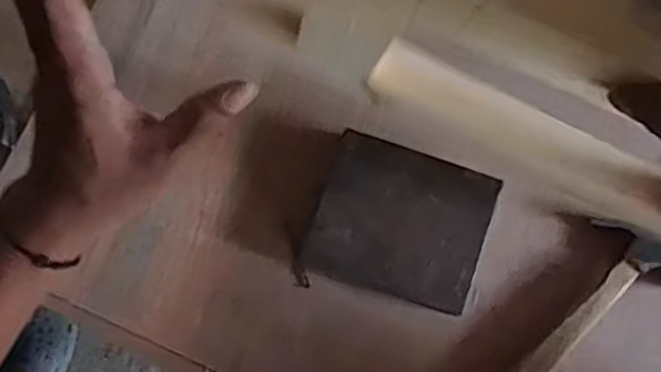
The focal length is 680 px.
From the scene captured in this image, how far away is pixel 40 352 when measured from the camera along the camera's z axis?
4.557 feet

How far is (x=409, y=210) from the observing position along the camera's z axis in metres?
0.642

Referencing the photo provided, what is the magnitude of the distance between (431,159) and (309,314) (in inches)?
7.47

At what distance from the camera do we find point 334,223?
2.105 ft

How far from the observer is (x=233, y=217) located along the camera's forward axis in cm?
67.9

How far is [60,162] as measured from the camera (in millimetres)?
335

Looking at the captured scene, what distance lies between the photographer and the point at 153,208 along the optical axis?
2.252 ft

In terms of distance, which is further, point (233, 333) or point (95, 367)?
point (95, 367)

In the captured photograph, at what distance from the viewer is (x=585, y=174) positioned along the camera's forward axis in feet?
1.722

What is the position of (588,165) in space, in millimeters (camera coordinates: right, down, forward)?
(198, -16, 518)

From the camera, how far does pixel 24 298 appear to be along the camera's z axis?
356 mm

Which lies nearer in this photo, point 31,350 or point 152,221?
point 152,221

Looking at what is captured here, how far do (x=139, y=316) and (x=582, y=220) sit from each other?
0.444m

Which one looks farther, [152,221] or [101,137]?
[152,221]

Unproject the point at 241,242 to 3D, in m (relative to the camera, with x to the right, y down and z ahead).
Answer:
(-0.089, 0.056, 0.673)

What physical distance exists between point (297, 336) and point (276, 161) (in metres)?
0.173

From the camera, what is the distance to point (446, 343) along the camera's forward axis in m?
0.645

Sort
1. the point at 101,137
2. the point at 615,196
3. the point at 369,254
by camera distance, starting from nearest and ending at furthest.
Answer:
the point at 101,137, the point at 615,196, the point at 369,254

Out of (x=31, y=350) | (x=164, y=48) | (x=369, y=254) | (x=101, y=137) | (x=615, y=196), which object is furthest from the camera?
(x=31, y=350)

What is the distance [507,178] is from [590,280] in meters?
0.123

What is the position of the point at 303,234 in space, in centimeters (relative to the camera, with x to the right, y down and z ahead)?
(-2.6, 4.7, 64.8)

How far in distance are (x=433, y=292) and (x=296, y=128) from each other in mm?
209
